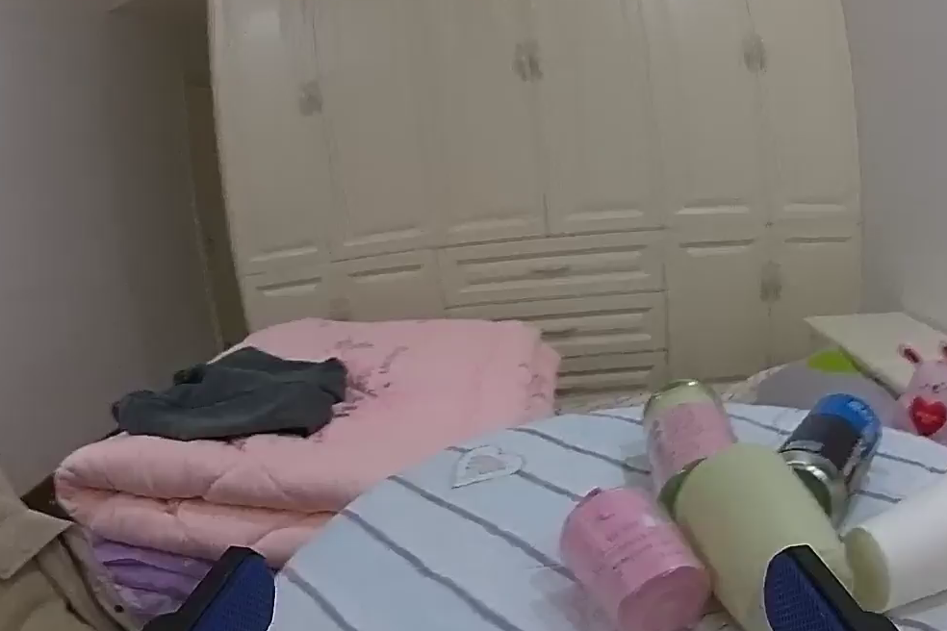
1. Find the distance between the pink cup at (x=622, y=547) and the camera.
Approx. 28.8 centimeters.
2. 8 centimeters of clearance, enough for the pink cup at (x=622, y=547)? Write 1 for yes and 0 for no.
1
